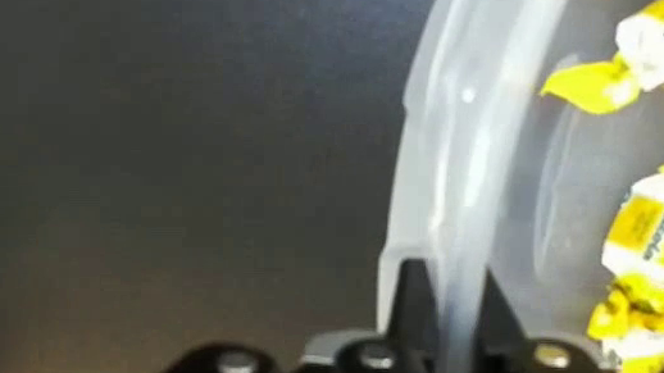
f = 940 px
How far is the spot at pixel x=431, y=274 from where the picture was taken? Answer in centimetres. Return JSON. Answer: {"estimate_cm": 15.8}
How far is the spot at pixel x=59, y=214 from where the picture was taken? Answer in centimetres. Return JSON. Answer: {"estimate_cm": 37.7}
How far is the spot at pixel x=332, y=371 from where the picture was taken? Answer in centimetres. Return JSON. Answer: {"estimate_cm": 12.5}
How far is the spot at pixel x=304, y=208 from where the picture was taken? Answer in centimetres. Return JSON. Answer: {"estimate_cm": 32.7}
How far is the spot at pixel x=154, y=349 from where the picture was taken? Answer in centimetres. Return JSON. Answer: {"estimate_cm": 37.1}
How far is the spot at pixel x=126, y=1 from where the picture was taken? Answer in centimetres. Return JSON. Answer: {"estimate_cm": 33.8}
